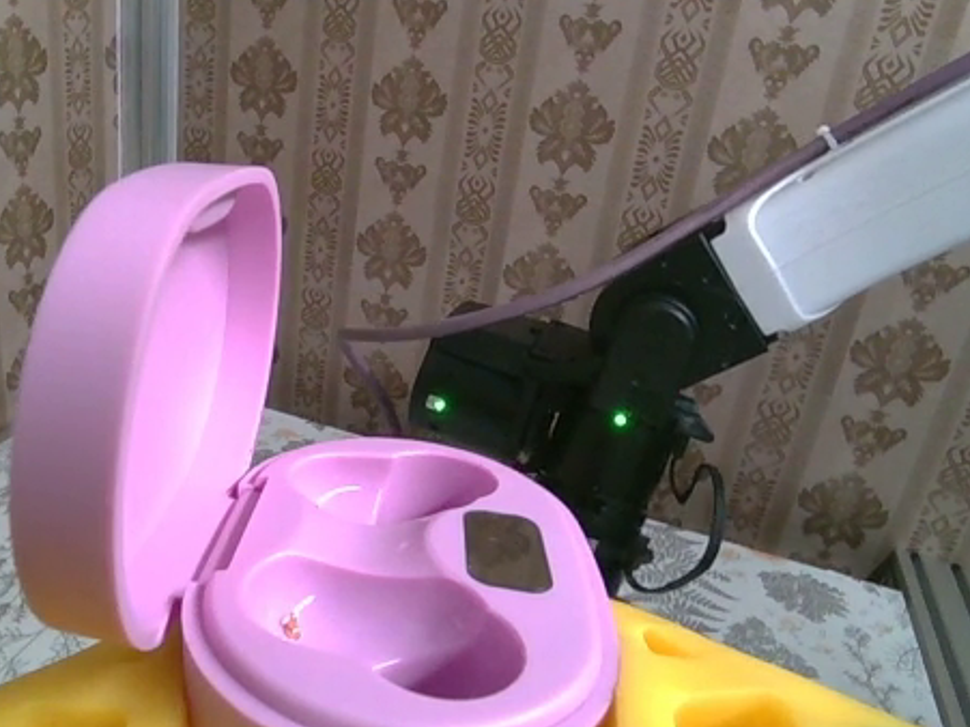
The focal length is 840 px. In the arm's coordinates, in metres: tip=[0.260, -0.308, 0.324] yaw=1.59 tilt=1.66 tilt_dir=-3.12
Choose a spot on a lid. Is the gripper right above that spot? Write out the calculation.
Lid: pixel (130, 330)
Spot straight below the gripper: (395, 654)
Offset right in the image ≈ -0.025 m
Offset up in the image ≈ -0.011 m (as if seen from straight overhead; perspective puts the point's pixel above the landing spot)
Image right, in the arm's axes = (cos(yaw), sin(yaw)) = (cos(1.59), sin(1.59)) = (-0.019, 1.000)
Image up, in the arm's axes = (-sin(yaw), cos(yaw)) = (-1.000, -0.019)
Move = offset right × image right + offset up × image up = -0.025 × (-0.019, 1.000) + (-0.011) × (-1.000, -0.019) = (0.011, -0.025) m
New position = tip + move = (0.260, -0.308) + (0.011, -0.025) = (0.271, -0.333) m
Length of the move = √(0.011² + (-0.025)²) = 0.027 m
Lined up (within 0.02 m)? 0.027 ≥ 0.02, so no
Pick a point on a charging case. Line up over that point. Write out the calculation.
Charging case: pixel (388, 605)
Spot straight below the gripper: (395, 654)
Offset right in the image ≈ -0.001 m
Offset up in the image ≈ -0.007 m (as if seen from straight overhead; perspective puts the point's pixel above the landing spot)
Image right, in the arm's axes = (cos(yaw), sin(yaw)) = (cos(1.59), sin(1.59)) = (-0.019, 1.000)
Image up, in the arm's axes = (-sin(yaw), cos(yaw)) = (-1.000, -0.019)
Move = offset right × image right + offset up × image up = -0.001 × (-0.019, 1.000) + (-0.007) × (-1.000, -0.019) = (0.007, -0.001) m
New position = tip + move = (0.260, -0.308) + (0.007, -0.001) = (0.267, -0.309) m
Length of the move = √(0.007² + (-0.001)²) = 0.007 m
Lined up already (within 0.02 m)? 0.007 < 0.02, so yes
